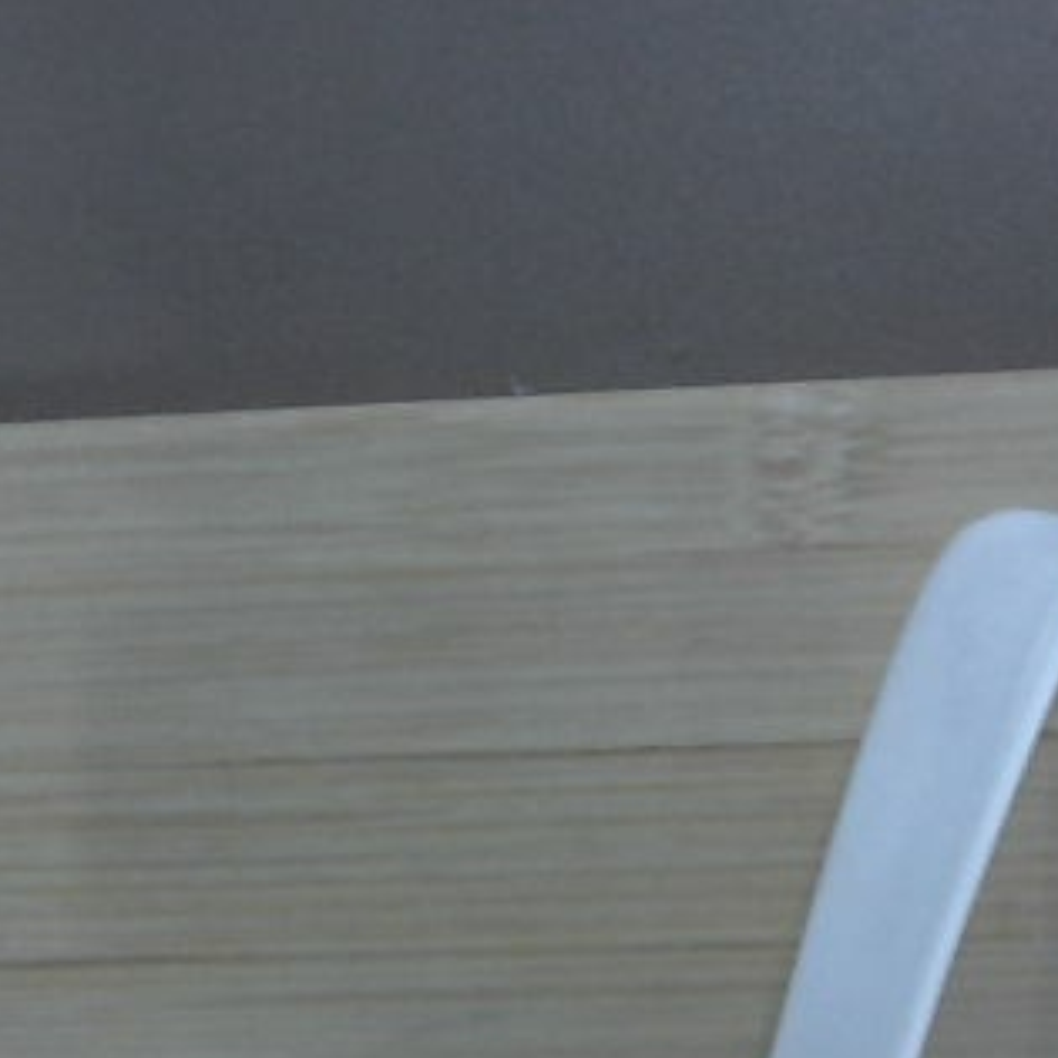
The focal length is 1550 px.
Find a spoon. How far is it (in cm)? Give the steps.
Location: (1012, 586)
Opposite edges: (819, 895), (956, 941)
Apparent size = √((956 − 819)² + (941 − 895)²) = 145 px
True size ≈ 1.6 cm
Distance = focal length × true size ÷ apparent size = 1550 × 1.6 ÷ 145 = 17.1 cm
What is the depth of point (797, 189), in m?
0.199
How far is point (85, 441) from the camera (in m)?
0.185
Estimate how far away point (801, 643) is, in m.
0.180
